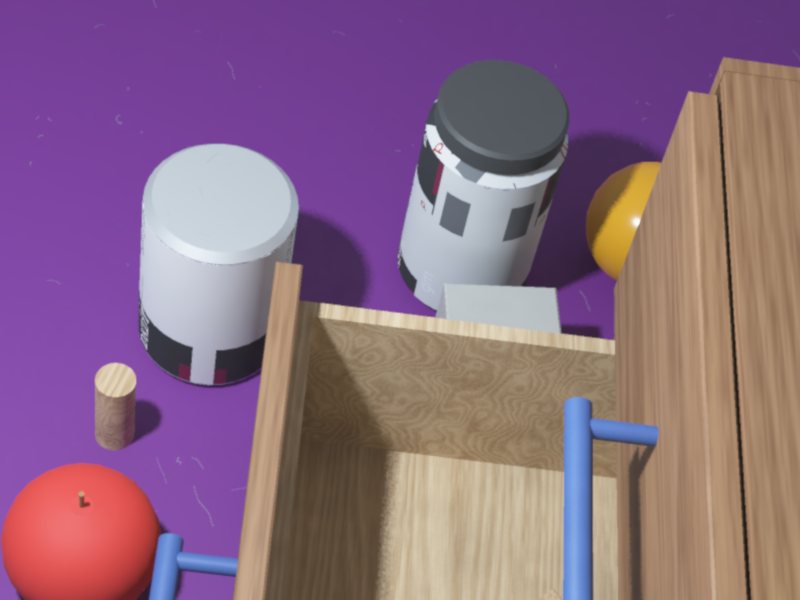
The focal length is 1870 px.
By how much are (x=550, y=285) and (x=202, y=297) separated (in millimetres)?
221

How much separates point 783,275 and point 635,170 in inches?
13.30

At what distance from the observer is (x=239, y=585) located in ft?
2.42

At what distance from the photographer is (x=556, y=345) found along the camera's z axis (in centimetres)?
85.8

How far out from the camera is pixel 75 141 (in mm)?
1041

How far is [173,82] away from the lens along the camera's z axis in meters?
1.08

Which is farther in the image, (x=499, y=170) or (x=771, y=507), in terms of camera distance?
(x=499, y=170)

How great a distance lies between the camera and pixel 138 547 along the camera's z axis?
0.84 m

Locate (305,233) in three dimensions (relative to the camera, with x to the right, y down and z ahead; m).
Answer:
(-0.052, -0.036, 1.024)

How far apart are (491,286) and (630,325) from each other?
167 mm

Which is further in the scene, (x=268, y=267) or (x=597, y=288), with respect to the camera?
(x=597, y=288)

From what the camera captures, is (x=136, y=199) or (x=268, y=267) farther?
(x=136, y=199)

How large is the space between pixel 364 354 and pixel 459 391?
52 millimetres

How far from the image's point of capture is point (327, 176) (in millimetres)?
1051

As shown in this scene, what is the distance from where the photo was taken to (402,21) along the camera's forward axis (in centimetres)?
113.1

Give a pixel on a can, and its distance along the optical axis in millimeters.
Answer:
[212, 260], 871 millimeters

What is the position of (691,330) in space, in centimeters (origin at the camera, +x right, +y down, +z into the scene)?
(10.5, 1.1, 67.6)

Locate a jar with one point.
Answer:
(483,179)

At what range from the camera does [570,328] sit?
3.314ft
